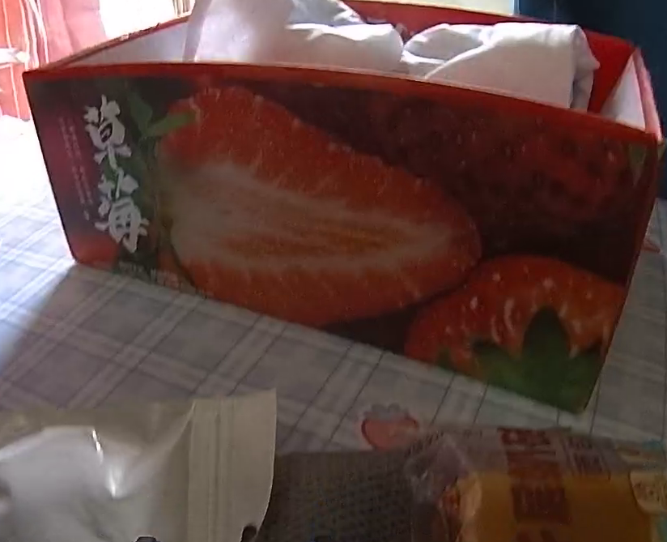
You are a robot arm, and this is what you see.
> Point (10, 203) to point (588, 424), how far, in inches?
approximately 17.5 in
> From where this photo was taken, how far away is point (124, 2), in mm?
approximately 775 mm
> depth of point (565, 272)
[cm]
approximately 21.9 cm
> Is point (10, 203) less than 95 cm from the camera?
yes
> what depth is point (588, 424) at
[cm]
approximately 24.5 cm
